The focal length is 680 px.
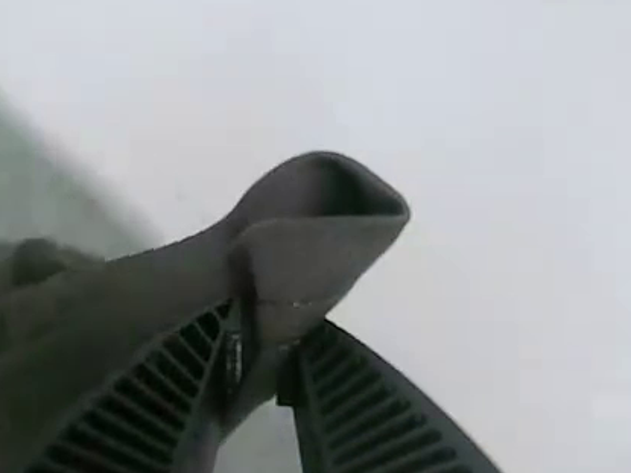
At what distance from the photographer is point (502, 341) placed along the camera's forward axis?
0.520 m

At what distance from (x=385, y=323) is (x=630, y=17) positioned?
0.925ft

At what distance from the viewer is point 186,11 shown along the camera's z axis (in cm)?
38.4

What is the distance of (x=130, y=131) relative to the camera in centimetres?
45.2

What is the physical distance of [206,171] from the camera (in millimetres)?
465

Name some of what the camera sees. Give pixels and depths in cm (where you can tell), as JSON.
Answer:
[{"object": "pale wall", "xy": [543, 17], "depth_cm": 35.1}, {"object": "dark olive fabric shirt", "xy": [307, 222]}]

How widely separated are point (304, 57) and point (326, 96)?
0.028 m

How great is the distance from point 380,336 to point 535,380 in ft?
0.405

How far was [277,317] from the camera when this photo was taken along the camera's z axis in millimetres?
131

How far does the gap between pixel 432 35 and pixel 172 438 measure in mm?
317

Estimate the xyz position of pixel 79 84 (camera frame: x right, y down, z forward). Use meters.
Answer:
(-0.150, -0.097, 0.432)

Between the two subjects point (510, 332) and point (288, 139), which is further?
point (510, 332)

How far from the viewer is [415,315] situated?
1.714ft

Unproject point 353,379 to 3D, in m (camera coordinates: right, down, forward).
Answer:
(0.006, 0.023, 0.110)

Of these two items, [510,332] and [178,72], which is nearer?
[178,72]

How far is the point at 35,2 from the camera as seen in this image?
0.394 m

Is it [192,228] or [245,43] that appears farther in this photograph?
[192,228]

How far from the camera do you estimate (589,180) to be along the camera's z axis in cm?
41.1
